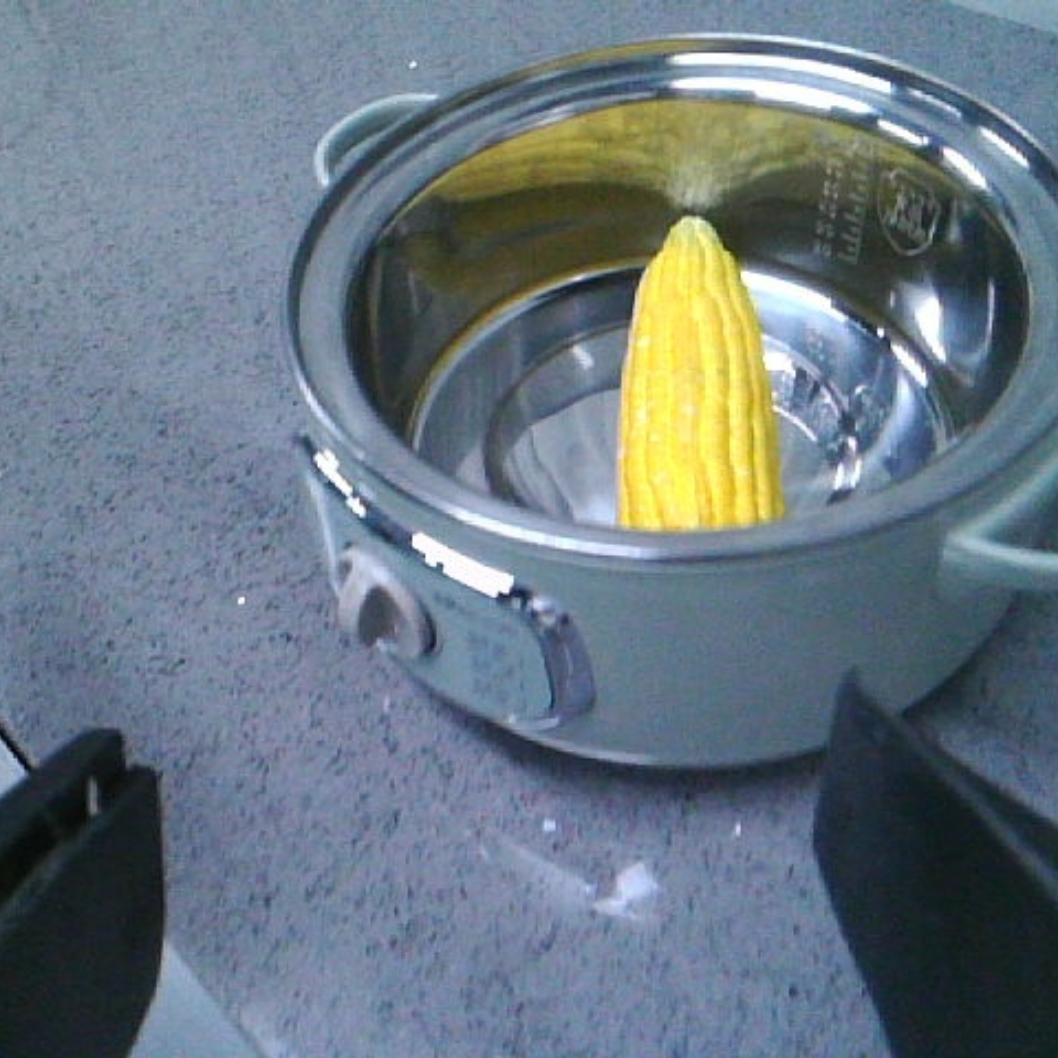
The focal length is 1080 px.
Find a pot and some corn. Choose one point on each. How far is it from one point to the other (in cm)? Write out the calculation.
Pot: pixel (920, 254), depth ≈ 36.9 cm
Corn: pixel (699, 446), depth ≈ 32.9 cm
Gap in the image plane ≈ 10.6 cm
Depth gap = 36.9 - 32.9 = 4.0 cm
Total distance = sqrt(gap in the image plane^2 + depth gap^2) = sqrt(10.6^2 + 4.0^2) = 11.3 cm
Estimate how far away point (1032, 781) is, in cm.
34.8
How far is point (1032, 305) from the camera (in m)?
0.30
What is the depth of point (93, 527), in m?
0.47
